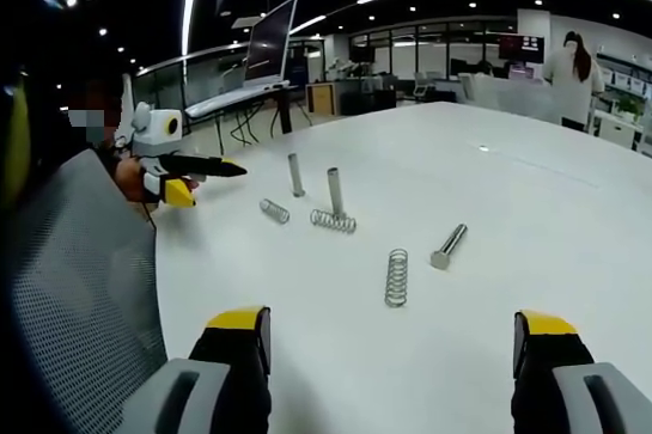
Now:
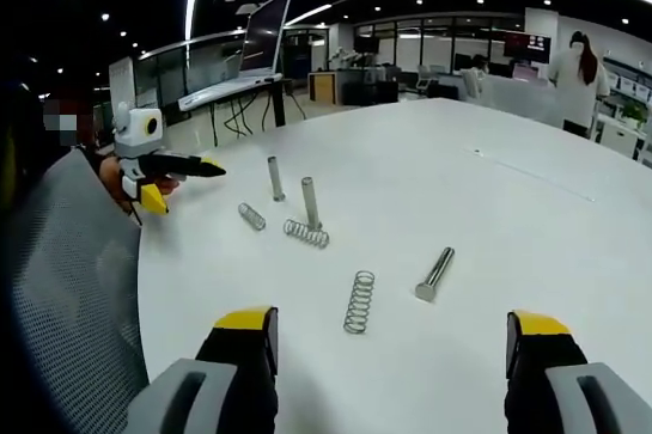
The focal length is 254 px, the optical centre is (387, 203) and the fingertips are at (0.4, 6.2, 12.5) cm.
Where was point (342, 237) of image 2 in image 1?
[368, 222]
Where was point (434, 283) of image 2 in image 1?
[449, 252]
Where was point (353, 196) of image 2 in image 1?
[373, 188]
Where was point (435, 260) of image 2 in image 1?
[453, 236]
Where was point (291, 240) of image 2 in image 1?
[318, 229]
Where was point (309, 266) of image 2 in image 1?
[336, 252]
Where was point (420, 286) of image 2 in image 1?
[435, 254]
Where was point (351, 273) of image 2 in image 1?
[381, 253]
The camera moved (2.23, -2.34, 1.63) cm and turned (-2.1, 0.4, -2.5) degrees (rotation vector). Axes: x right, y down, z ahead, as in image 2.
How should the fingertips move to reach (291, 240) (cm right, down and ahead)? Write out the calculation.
Same point in image 1: (318, 229)
Lens distortion: too large to triangulate
Estimated depth ≈ 24.6 cm
Right of the camera ≈ -9.8 cm
Down from the camera ≈ 3.8 cm
Offset = (right, down, depth) − fingertips = (-9.8, 3.8, 24.6) − (0.4, 6.2, 12.5) = (-10.2, -2.4, 12.1) cm
Between the fingers? no
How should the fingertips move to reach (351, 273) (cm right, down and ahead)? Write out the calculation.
Same point in image 1: (381, 253)
Lens distortion: small
With the camera's turn undone = (381, 253) rotated by (2.1, -0.4, 2.5) degrees = (377, 243)
Shift in y = 243 − 273 = -30 px
Pixels from centre = 243 − 203 = 40 px
Depth = (focal length × move down − pixels from centre × move ahead) / shift = (254 × (-2.34) − 40 × 1.63) / (-30) = (-594.36 − 65.2) / (-30) = -659.56 / (-30) = 22.0 cm
Right of the camera ≈ -3.2 cm
Down from the camera ≈ 6.2 cm
Offset = (right, down, depth) − fingertips = (-3.2, 6.2, 22.0) − (0.4, 6.2, 12.5) = (-3.6, 0.0, 9.5) cm
Between the fingers? no
